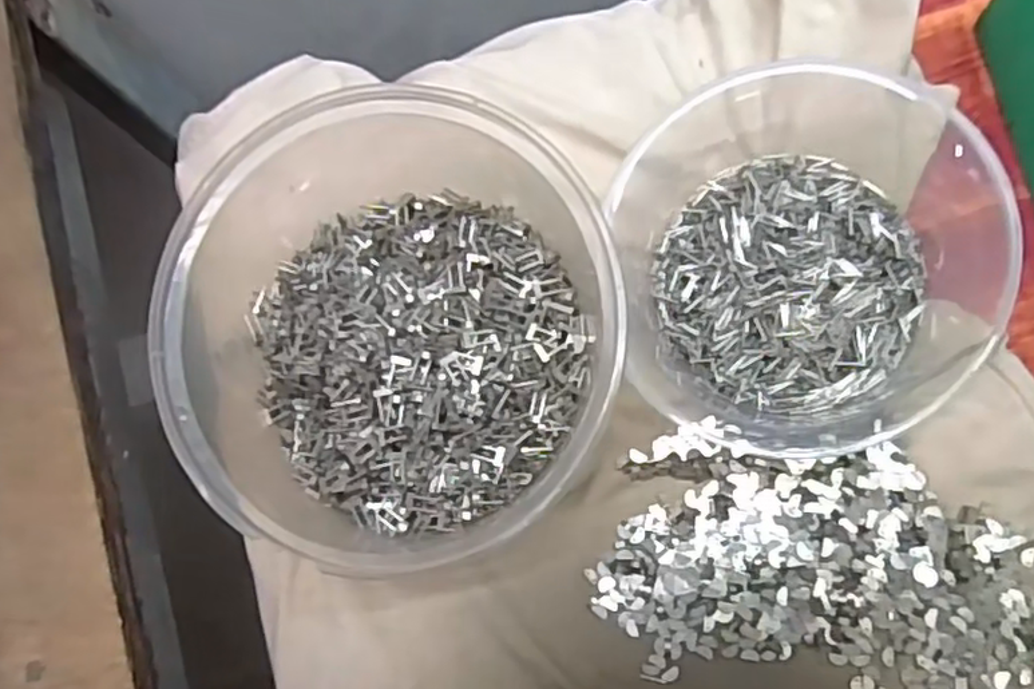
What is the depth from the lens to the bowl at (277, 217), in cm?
26.1
